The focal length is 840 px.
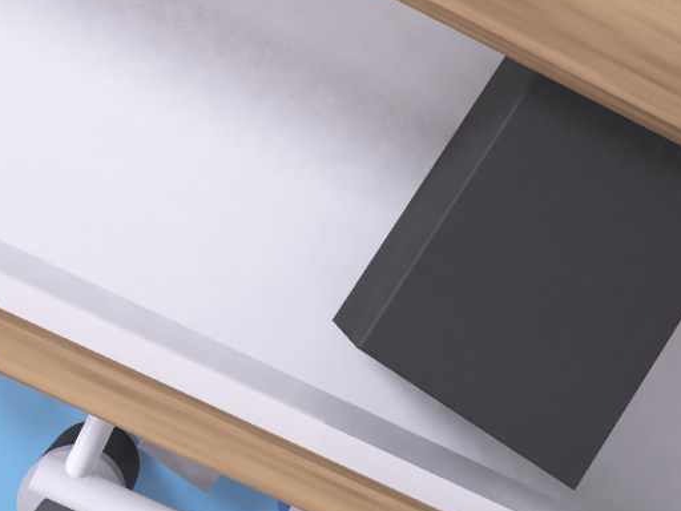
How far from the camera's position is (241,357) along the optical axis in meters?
0.271

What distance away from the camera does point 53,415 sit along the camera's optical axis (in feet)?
2.053

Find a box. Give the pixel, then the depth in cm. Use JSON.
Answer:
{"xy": [544, 266], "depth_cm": 22.4}

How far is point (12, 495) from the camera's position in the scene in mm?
625

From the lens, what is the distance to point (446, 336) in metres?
0.222

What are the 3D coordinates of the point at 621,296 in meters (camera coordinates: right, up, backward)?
(0.075, -0.011, -0.227)

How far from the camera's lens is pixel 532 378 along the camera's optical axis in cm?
22.5

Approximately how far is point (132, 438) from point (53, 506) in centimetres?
13.1

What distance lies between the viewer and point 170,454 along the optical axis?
578 mm

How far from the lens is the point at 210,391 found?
0.734 feet

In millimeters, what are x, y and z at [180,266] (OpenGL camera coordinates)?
(-53, -4, -278)

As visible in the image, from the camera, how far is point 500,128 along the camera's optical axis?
0.729 feet
